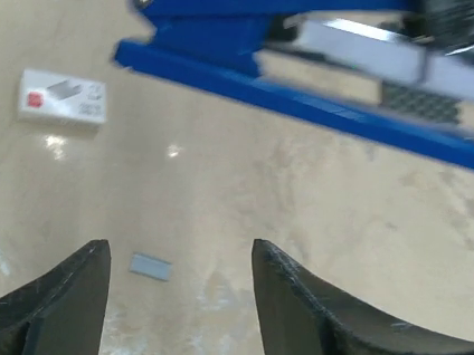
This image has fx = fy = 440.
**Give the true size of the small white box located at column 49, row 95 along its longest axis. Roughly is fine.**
6 cm

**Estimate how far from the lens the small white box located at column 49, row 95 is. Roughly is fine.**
28 cm

